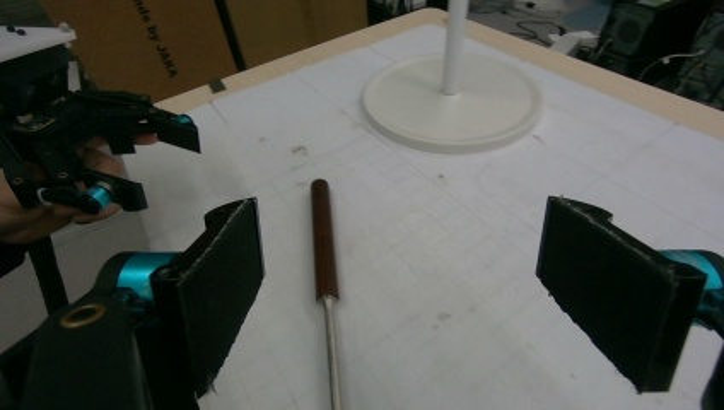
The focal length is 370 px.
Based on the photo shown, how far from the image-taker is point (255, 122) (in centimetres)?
45.8

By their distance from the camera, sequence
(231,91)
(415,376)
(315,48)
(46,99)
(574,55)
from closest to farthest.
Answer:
(415,376) → (46,99) → (231,91) → (315,48) → (574,55)

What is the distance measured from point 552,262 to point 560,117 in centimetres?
37.8

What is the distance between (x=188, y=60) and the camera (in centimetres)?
183.4

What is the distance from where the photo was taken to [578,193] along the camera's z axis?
12.95 inches

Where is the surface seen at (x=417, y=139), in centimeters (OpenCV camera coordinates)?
(5.8, -6.8, 38.8)

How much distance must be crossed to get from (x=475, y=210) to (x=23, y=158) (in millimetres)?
344

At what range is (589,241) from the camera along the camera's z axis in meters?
0.08

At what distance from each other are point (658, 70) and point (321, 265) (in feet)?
6.07

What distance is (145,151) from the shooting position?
0.44 metres

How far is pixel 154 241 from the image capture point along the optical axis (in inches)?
13.13

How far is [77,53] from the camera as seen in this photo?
62.72 inches

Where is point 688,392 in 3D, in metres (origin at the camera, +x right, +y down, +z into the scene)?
(0.190, 0.109, 0.214)

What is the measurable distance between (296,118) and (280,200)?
14.3 centimetres

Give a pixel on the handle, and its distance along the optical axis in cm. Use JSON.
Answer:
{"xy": [321, 238], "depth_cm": 29.9}

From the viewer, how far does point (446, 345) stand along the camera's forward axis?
0.24 meters

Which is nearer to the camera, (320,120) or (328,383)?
(328,383)

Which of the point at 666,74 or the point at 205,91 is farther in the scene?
the point at 666,74
